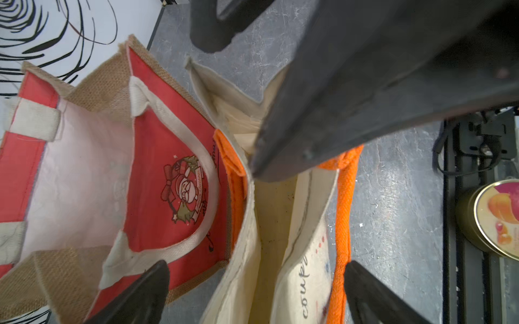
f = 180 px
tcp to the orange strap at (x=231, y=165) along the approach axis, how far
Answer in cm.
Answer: 5.7cm
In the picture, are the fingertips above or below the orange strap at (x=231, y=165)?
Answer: below
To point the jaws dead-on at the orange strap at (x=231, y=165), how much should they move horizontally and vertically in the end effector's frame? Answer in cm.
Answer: left: 1.9cm; up: 2.6cm
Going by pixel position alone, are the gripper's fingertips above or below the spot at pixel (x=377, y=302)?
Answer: above
